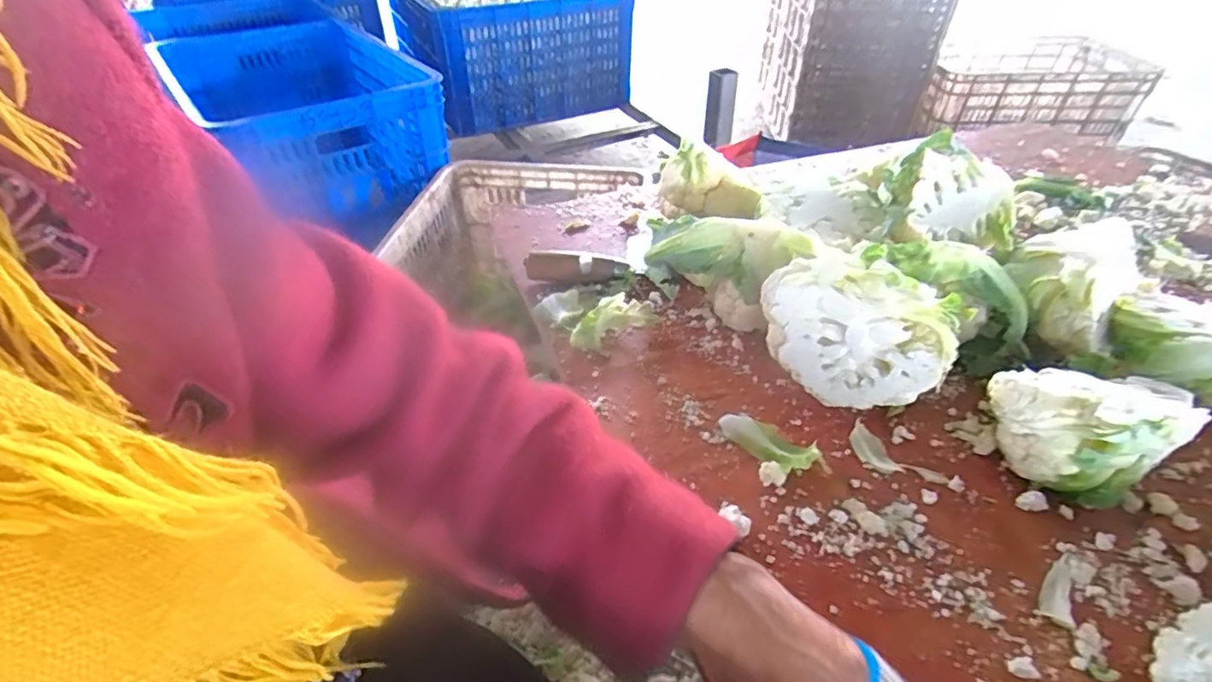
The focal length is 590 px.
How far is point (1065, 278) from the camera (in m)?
0.429
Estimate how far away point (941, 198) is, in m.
0.491
